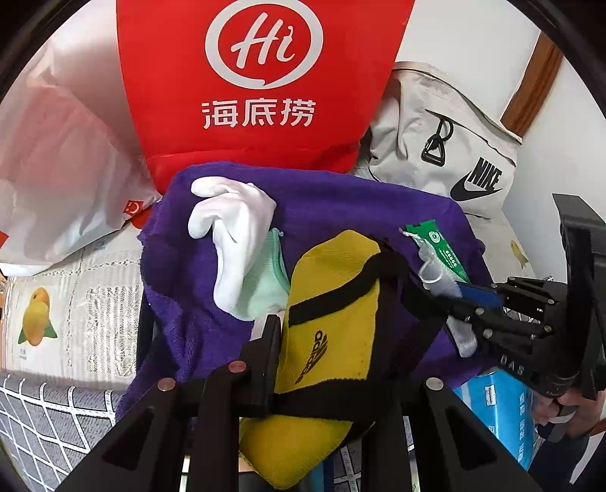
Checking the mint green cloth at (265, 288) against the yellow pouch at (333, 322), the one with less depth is the yellow pouch.
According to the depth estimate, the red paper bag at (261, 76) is 13.4 cm from the camera.
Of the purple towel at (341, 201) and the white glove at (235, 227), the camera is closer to the white glove.
